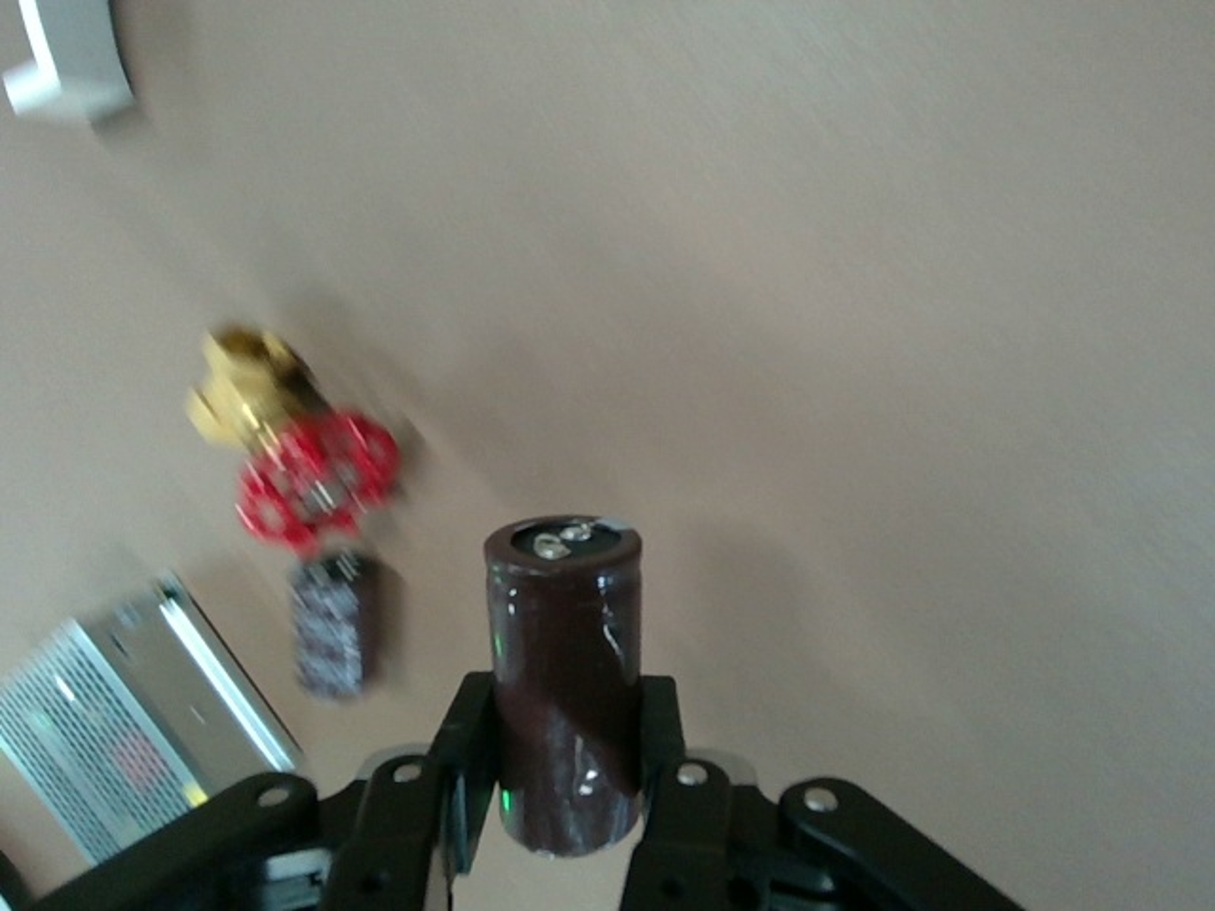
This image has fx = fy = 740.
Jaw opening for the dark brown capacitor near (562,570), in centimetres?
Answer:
around 2.8 centimetres
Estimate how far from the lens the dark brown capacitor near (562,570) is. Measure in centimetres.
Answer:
around 13.5 centimetres
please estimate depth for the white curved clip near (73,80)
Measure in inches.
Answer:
around 9.0 inches
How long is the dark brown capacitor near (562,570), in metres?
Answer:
around 0.067 metres
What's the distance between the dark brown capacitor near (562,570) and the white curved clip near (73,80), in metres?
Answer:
around 0.230 metres
